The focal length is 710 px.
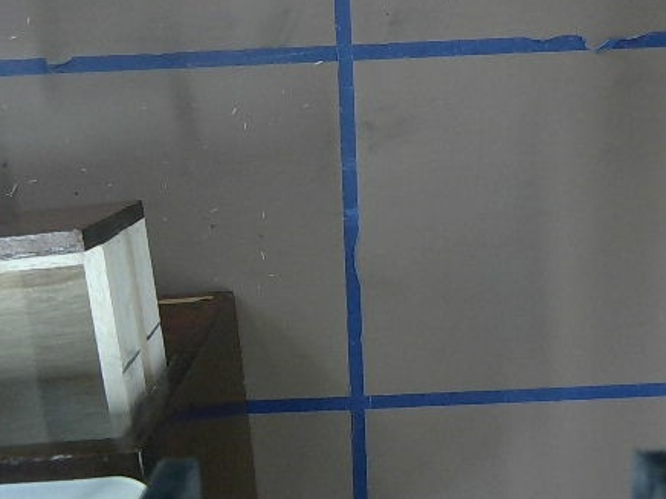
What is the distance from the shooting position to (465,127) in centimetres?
45.2

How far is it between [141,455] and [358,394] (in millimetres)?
227

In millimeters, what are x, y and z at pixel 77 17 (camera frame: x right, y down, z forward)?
(-160, -145, 442)

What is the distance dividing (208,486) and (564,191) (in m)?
0.28

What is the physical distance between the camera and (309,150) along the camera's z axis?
1.502 feet

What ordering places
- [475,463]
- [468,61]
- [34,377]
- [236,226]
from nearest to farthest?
[34,377] → [468,61] → [236,226] → [475,463]

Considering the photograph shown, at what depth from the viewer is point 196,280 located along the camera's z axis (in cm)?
48.1

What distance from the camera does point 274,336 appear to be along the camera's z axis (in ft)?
1.60

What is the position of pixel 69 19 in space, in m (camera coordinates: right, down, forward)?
(-0.165, -0.144, 0.442)

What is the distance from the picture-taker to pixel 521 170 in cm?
45.7

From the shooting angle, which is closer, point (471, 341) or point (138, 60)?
point (138, 60)

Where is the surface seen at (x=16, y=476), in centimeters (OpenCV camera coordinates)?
(-12.6, 9.0, 29.0)

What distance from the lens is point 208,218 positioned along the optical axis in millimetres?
470

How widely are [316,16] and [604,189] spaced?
21.7 cm

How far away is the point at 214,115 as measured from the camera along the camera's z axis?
1.490 feet

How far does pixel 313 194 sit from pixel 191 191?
0.262 feet

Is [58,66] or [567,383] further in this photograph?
[567,383]

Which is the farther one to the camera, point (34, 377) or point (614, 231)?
point (614, 231)

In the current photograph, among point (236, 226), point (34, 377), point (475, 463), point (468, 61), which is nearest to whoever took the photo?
point (34, 377)

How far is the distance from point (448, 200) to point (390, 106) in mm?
73

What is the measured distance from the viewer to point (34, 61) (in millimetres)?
449

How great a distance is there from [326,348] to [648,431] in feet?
0.77

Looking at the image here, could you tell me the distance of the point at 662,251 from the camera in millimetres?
467
